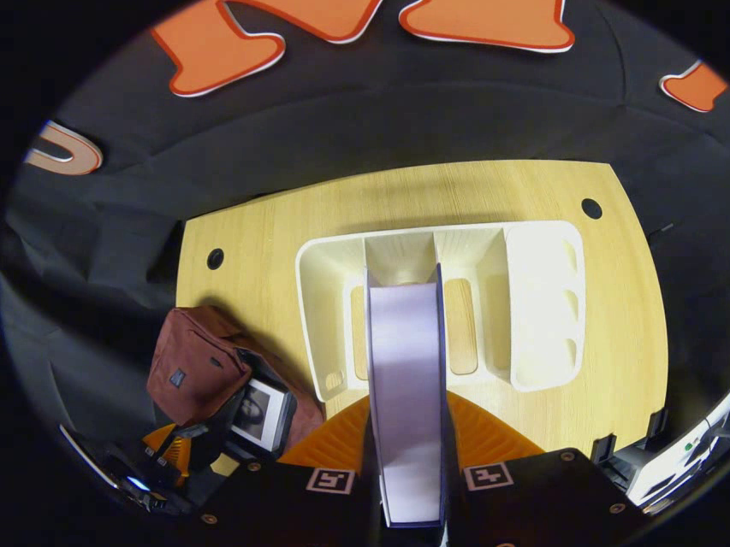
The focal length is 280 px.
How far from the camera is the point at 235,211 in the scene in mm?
607

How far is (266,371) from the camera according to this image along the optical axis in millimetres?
452

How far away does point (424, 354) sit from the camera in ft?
0.351

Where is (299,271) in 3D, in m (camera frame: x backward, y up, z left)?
(-0.330, 0.003, 0.080)

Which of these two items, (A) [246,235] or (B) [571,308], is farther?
(A) [246,235]

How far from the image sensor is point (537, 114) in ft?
0.839

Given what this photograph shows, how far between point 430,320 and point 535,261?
9.35 inches

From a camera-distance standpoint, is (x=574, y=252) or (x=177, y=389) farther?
(x=177, y=389)

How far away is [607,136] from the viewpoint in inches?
10.45

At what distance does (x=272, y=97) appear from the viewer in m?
0.229

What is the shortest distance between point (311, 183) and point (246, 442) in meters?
0.621

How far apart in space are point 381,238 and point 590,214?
47.0 centimetres

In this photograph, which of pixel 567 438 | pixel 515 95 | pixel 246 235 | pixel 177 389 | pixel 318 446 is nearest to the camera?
pixel 318 446

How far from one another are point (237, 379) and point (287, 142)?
1.414 feet

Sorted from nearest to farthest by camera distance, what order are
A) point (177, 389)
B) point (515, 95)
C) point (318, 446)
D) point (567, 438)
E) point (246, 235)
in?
point (318, 446) → point (515, 95) → point (567, 438) → point (177, 389) → point (246, 235)

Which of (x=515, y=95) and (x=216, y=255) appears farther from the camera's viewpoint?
(x=216, y=255)

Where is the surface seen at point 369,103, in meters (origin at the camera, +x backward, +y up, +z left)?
(-0.264, 0.223, 0.003)

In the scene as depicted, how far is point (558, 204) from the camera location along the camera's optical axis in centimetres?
44.7

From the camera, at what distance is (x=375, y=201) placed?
534mm

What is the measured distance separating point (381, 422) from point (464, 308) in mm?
364

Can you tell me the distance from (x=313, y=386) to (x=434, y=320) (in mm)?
426

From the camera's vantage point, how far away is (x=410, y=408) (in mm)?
105

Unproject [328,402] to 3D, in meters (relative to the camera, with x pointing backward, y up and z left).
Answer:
(-0.442, -0.260, 0.072)
